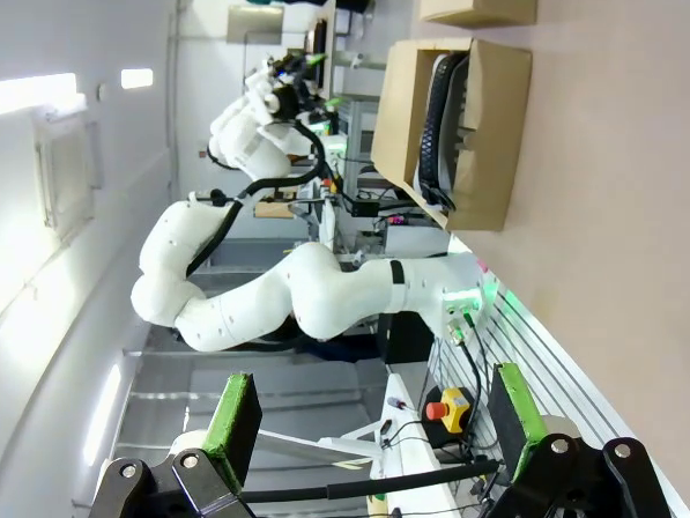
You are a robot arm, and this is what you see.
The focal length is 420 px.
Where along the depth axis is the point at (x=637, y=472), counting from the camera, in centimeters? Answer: ~7.2 centimetres.
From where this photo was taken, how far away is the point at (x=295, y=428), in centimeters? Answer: ~359.0 centimetres.
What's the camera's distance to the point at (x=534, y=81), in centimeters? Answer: ~44.1 centimetres.
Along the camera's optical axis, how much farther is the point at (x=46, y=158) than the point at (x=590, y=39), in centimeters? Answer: ~196.8 centimetres.
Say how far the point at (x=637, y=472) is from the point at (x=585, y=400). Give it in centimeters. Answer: ~57.0 centimetres.
